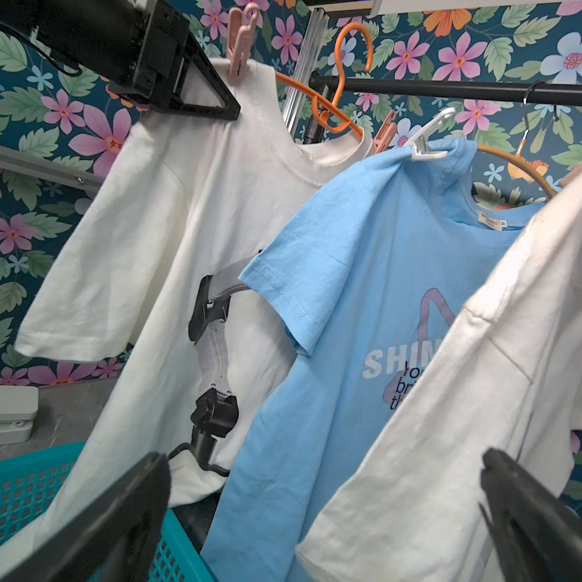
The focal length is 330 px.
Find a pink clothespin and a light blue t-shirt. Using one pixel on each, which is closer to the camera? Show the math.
Pink clothespin: at (241, 33), depth ≈ 28.5 cm
Light blue t-shirt: at (367, 273), depth ≈ 32.9 cm
Comparison: 28.5 < 32.9
Answer: pink clothespin
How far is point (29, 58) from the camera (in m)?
0.508
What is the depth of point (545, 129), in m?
0.526
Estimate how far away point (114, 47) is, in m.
0.240
